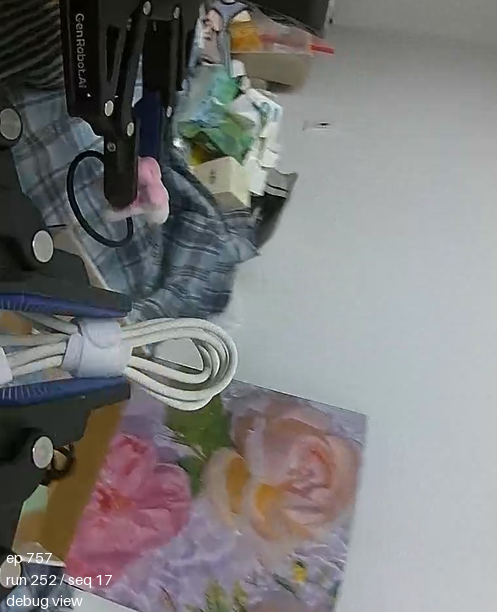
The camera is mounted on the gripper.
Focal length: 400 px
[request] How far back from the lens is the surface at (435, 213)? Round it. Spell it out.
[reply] Seventy-five centimetres.
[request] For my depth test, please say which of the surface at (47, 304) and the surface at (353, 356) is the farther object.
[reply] The surface at (353, 356).
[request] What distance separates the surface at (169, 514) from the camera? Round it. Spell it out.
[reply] Thirty-seven centimetres.
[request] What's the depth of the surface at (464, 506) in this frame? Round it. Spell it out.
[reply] Thirty-nine centimetres.
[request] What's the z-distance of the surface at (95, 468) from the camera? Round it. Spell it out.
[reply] Thirty-four centimetres.
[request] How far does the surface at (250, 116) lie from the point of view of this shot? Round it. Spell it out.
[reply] Forty-nine centimetres.
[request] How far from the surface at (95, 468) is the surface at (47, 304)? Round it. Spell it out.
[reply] Thirty-two centimetres.
